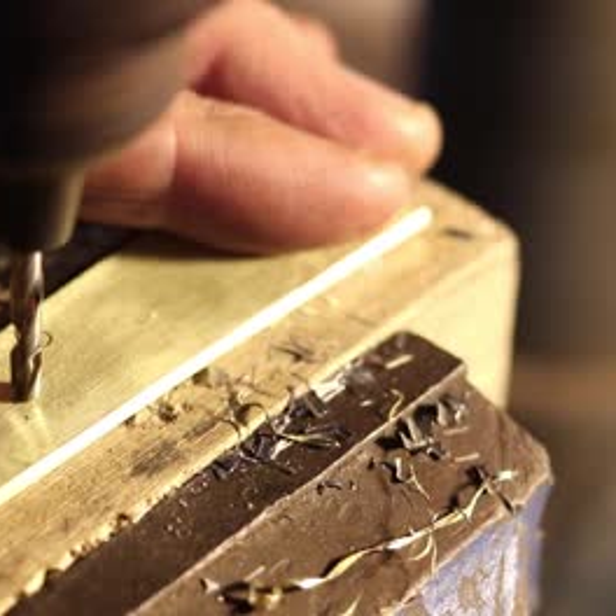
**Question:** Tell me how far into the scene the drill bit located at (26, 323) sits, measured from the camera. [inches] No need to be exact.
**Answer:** Approx. 14 in.

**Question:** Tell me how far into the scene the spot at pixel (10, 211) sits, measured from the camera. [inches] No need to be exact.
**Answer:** Approx. 12 in.

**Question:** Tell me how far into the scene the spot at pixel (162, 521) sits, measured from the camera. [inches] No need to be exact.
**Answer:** Approx. 14 in.

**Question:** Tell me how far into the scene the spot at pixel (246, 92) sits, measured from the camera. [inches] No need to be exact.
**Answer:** Approx. 16 in.

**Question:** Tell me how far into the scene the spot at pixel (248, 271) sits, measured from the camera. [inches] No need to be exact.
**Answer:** Approx. 16 in.

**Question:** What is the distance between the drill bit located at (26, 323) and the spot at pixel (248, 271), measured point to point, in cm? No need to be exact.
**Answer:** Approx. 5 cm.

